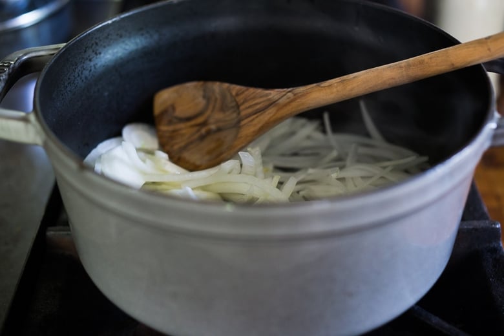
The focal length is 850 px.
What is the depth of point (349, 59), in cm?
54.1
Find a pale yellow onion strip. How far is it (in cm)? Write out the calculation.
Position in the image: (236, 181)
Opposite edges: (185, 181), (280, 191)
Apparent span = sqrt((280 - 185)^2 + (191 - 181)^2) = 96 px
Real span ≈ 5.5 cm
Distance from the camera = focal length * real span / apparent span = 850 * 5.5 / 96 = 48.7 cm
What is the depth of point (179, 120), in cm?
54.1
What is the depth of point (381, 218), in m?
0.370
